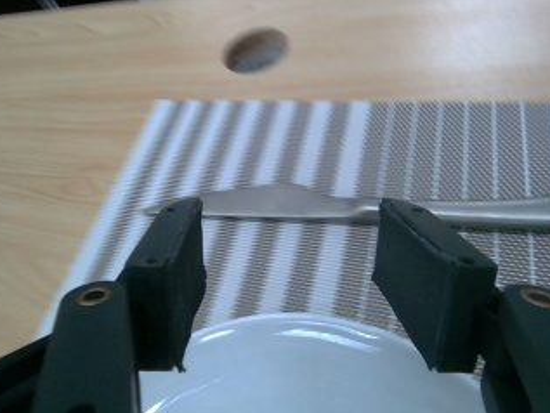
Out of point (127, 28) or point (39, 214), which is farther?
point (127, 28)

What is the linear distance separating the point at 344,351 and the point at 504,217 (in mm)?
92

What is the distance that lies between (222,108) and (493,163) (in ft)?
0.529

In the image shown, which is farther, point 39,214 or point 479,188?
point 39,214

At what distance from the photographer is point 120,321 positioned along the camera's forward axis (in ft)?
0.192

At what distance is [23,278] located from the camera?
0.218m

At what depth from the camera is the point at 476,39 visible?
229 mm

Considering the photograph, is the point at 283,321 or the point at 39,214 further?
the point at 39,214

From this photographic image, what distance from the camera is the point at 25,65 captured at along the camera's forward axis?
13.91 inches

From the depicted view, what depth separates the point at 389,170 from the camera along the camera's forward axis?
19.7 centimetres

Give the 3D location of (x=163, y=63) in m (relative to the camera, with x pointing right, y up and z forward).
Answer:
(-0.089, 0.114, 0.296)

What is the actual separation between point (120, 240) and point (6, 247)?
0.087m

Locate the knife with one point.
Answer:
(372, 207)

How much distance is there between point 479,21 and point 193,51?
0.652 ft

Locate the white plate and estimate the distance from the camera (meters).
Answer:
(299,346), 0.151 meters

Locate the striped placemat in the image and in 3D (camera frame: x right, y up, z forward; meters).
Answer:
(500, 139), at (0.112, 0.033, 0.191)

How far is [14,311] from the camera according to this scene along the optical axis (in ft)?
0.680

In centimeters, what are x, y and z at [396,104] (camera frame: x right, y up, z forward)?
(6.9, 5.8, 21.8)

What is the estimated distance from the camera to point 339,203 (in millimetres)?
191

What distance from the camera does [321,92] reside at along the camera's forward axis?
0.777ft
